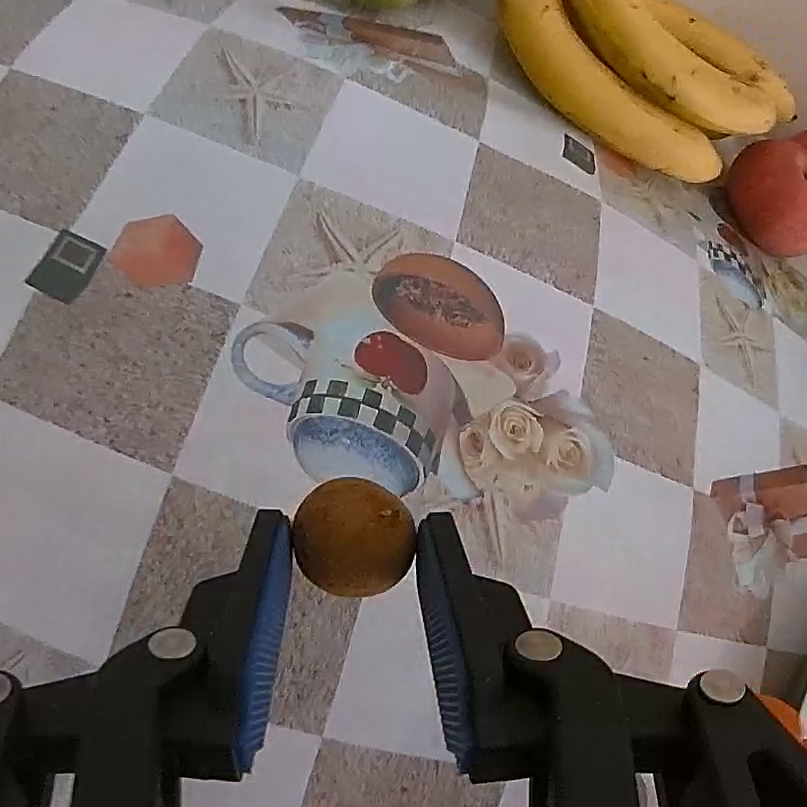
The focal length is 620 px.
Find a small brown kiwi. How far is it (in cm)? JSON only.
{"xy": [354, 535], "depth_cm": 11.6}
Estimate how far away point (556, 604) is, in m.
0.196
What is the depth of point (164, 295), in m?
0.198
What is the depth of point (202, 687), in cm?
7.2
